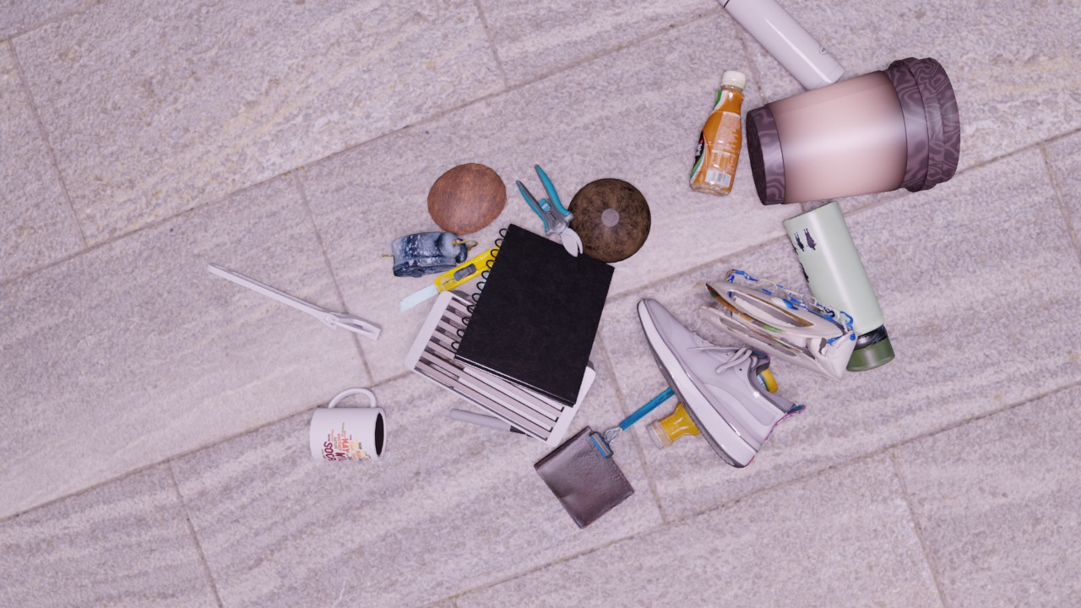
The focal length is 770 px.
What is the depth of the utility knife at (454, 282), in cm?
111.5
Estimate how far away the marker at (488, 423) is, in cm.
111.7
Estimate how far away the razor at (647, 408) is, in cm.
109.9
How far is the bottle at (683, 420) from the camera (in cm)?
108.2
